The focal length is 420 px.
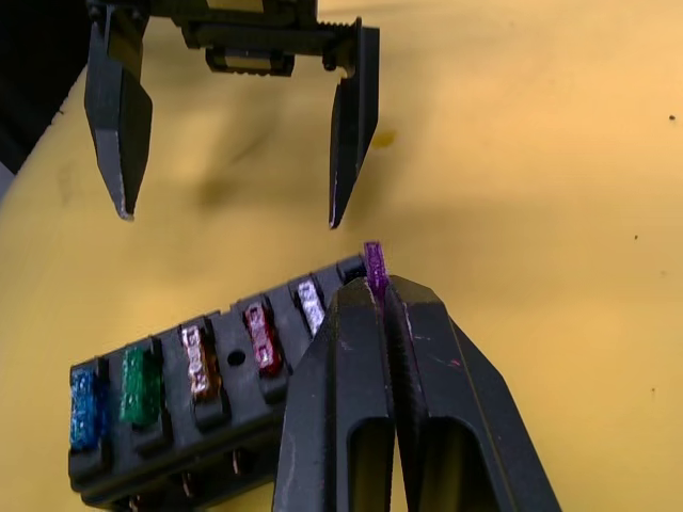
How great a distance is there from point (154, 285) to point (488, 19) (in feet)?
0.71

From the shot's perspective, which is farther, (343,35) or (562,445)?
(343,35)

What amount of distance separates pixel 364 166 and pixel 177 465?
12.5 centimetres

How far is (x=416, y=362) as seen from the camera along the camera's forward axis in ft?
0.22

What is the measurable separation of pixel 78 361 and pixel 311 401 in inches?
4.68

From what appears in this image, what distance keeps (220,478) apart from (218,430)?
22 millimetres

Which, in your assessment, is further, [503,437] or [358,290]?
[358,290]

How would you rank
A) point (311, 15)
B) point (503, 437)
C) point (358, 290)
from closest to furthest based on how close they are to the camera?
point (503, 437) < point (358, 290) < point (311, 15)

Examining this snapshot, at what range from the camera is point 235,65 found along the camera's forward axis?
0.569ft

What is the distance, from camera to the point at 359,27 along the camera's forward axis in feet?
0.51

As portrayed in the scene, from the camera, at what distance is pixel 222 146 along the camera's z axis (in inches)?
7.67

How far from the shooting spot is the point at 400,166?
0.17 meters

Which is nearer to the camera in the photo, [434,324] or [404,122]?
[434,324]

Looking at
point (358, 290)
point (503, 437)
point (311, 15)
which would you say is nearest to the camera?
point (503, 437)

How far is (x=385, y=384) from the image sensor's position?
0.206ft

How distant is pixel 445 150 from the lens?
0.17 m

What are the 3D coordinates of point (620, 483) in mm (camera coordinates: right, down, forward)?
(70, 58, 103)

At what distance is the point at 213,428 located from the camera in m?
0.11

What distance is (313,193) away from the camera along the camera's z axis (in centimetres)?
17.1

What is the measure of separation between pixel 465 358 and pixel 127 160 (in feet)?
0.45

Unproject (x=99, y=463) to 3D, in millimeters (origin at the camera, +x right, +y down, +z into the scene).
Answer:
(-60, 53, 103)

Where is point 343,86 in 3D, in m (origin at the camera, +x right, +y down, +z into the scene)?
(0.001, -0.062, 0.156)

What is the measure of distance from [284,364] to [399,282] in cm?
4.0
